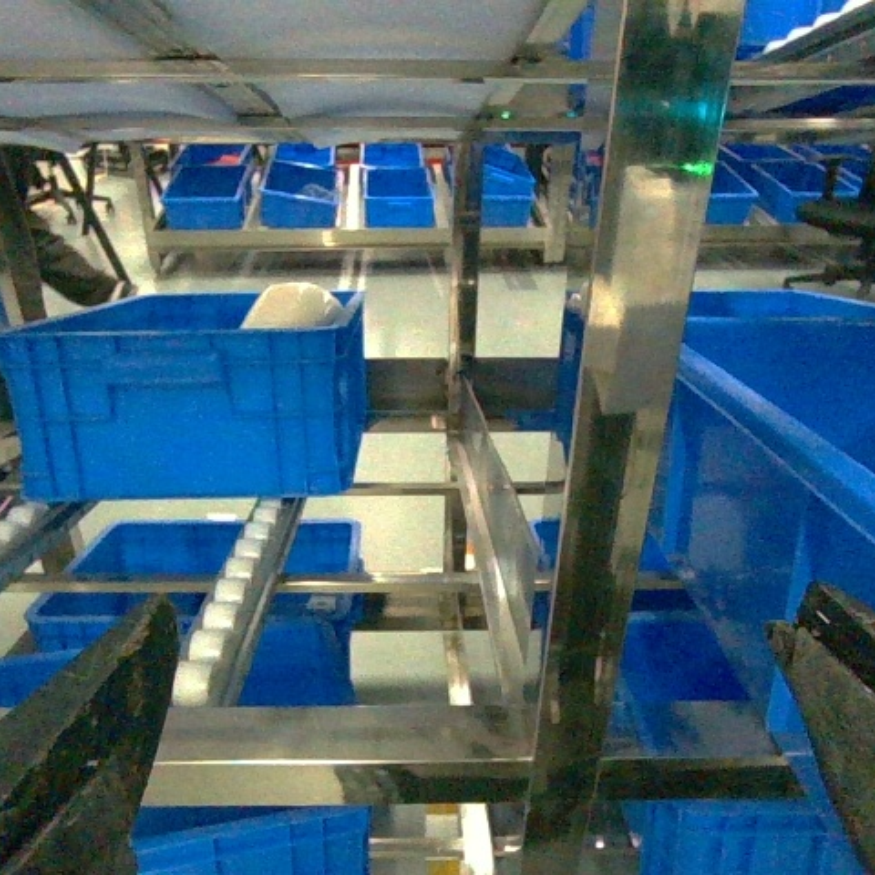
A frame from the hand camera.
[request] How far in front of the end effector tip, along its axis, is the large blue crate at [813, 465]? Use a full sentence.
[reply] The large blue crate at [813, 465] lies ahead of the gripper tips, along the gripper axis, by 0.199 metres.
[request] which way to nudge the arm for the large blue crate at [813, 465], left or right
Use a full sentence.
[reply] With the gripper as reference, the large blue crate at [813, 465] sits to the right.
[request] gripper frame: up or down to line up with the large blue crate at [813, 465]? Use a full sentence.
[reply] In the gripper frame, pointing straight at the large blue crate at [813, 465] requires the gripper to move down.
